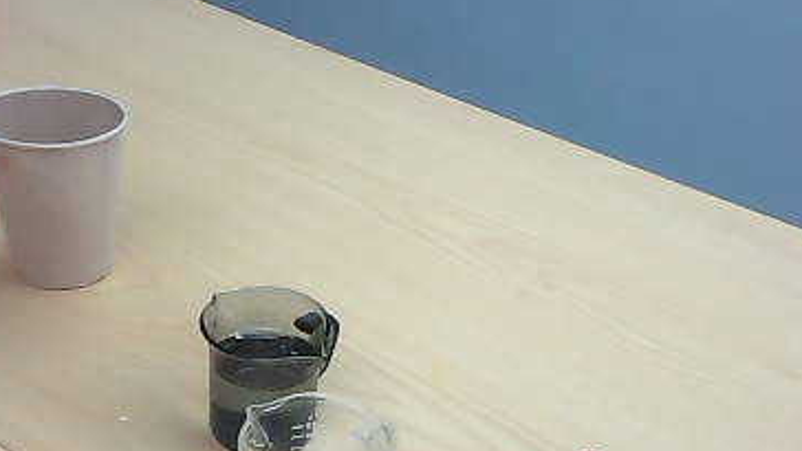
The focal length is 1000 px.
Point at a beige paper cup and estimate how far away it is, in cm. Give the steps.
Location: (51, 177)
Edges: (51, 86), (51, 287)
Size in the image = 287 - 86 = 201 px
Real size ≈ 11.1 cm
Distance from the camera = focal length · real size / size in the image = 1000 · 11.1 / 201 = 55.2 cm
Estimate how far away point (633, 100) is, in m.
1.560
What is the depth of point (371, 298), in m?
0.597
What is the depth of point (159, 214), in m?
0.641
